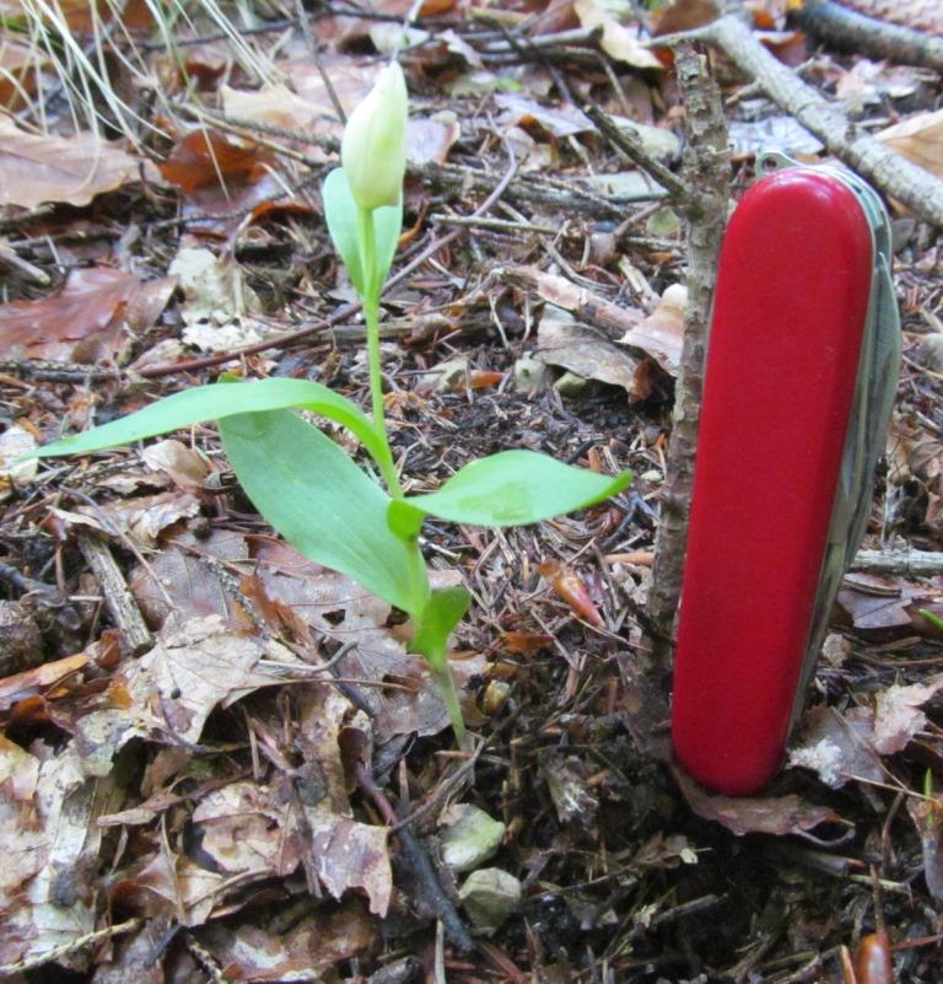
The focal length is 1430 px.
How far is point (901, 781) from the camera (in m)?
0.229
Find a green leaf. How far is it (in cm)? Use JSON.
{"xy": [217, 409], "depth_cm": 19.0}
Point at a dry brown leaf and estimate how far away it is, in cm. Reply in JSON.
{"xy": [179, 689], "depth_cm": 23.9}
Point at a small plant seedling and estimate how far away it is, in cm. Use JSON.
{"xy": [317, 464], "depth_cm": 22.7}
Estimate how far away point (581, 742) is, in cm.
23.7
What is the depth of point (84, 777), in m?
0.230
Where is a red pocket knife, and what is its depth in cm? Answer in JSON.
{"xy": [780, 458], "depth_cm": 19.8}
